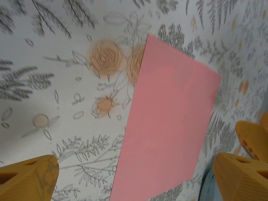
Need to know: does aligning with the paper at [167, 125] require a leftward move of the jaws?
no
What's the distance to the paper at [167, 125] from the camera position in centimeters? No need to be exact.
about 21 cm
